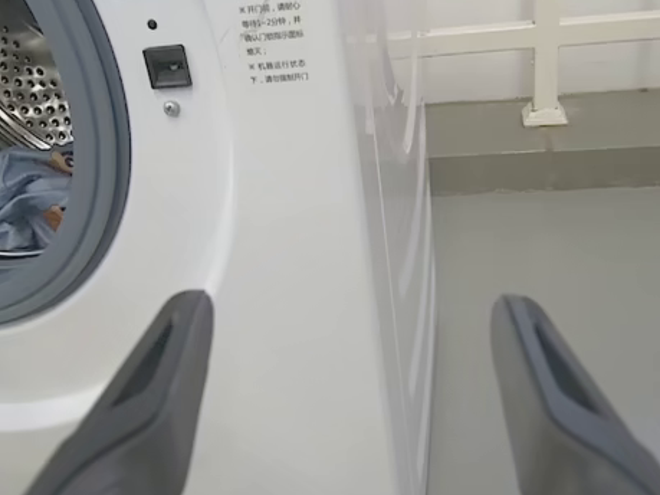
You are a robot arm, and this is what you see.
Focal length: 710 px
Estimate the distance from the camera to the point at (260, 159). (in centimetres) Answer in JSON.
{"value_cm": 35}
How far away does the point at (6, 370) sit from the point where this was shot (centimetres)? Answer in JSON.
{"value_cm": 49}
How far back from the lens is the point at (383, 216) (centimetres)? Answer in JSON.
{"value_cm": 40}
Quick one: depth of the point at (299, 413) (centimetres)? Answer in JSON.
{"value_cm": 44}
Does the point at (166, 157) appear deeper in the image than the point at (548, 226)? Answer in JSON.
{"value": false}
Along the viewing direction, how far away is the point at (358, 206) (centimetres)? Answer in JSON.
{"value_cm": 36}
